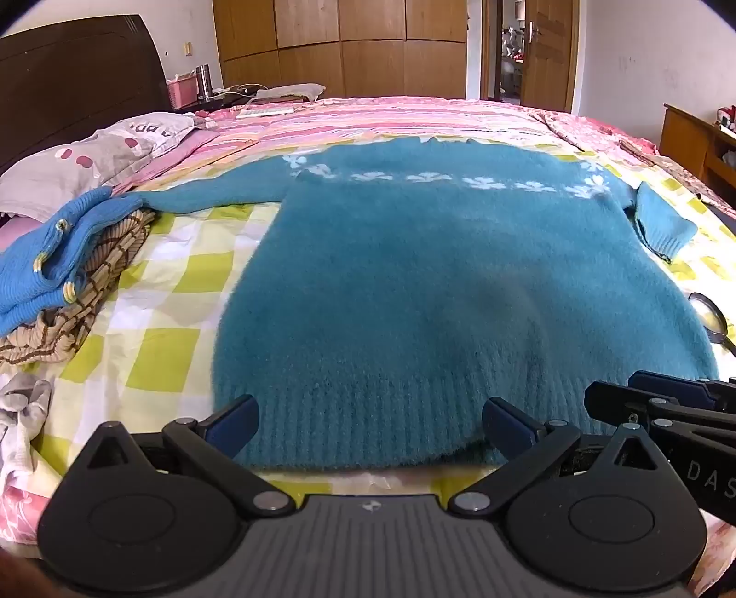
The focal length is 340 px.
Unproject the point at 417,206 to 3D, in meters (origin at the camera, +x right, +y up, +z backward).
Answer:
(0.049, 0.119, -0.346)

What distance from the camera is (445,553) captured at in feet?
0.15

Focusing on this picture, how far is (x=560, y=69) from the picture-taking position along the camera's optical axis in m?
2.02

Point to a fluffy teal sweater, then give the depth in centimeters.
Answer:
(414, 276), 26.5 centimeters

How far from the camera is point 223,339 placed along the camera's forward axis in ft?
0.70

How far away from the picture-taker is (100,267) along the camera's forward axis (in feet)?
0.93

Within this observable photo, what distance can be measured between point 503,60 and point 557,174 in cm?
432.3

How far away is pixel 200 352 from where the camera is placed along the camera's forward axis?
0.23 metres

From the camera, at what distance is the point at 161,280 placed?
11.77 inches

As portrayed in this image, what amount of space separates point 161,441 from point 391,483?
117 millimetres

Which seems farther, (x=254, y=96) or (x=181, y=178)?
(x=254, y=96)

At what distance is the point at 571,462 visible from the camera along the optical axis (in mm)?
83

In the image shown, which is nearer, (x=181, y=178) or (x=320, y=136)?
(x=181, y=178)

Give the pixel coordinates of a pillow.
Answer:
[92,157]

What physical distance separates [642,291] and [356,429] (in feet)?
0.95

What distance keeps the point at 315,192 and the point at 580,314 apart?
0.30 metres

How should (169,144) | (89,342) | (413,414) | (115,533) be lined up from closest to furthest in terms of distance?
(115,533) → (413,414) → (89,342) → (169,144)

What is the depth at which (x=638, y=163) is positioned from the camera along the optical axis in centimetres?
64.9

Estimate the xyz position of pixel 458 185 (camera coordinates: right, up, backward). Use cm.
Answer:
(10.9, 16.8, -39.3)

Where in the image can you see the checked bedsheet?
(152,331)
